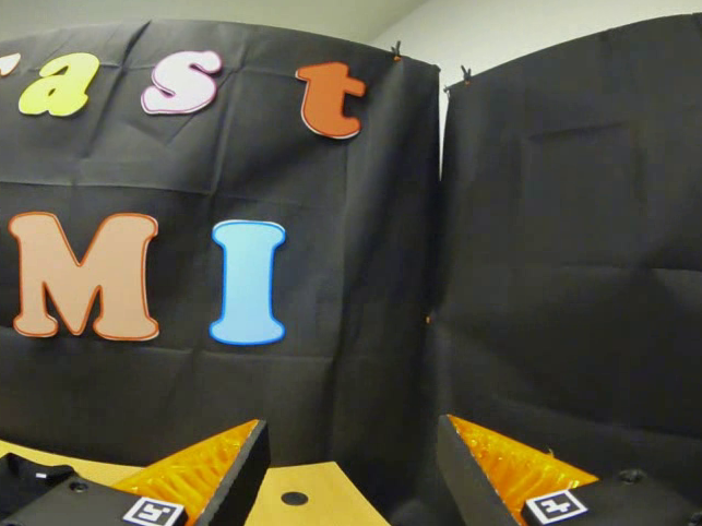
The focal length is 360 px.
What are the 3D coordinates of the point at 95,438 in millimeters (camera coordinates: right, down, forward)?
(-583, 436, 565)

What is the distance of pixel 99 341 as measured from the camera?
23.68 inches

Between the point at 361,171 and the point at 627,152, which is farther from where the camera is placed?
the point at 361,171

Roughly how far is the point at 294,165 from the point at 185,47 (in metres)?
0.514

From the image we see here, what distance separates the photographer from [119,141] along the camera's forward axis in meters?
0.659

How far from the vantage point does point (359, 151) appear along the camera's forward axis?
923 millimetres

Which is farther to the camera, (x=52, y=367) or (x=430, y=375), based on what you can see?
(x=430, y=375)

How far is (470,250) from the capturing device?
90.1cm

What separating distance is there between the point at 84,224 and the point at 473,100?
1117mm

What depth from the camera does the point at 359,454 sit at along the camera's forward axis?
892 mm

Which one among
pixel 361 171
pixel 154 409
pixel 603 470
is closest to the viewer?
pixel 603 470

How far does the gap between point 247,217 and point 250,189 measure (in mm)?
76

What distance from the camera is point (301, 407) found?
793 mm

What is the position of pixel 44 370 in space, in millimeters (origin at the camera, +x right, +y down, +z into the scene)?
(-666, 244, 528)

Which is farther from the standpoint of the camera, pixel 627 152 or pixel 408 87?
pixel 408 87

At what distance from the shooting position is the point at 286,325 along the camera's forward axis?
2.613 ft

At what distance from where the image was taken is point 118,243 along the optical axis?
636 mm

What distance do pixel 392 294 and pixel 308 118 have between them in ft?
1.858

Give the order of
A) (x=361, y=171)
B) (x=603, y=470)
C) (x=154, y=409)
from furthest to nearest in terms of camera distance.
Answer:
(x=361, y=171) > (x=154, y=409) > (x=603, y=470)

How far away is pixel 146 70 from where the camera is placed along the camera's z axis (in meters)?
0.690

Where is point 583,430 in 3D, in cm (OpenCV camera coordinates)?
(46.3, 35.7, 52.3)

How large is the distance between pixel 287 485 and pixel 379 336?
0.483m

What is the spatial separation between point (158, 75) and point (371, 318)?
90.9 centimetres
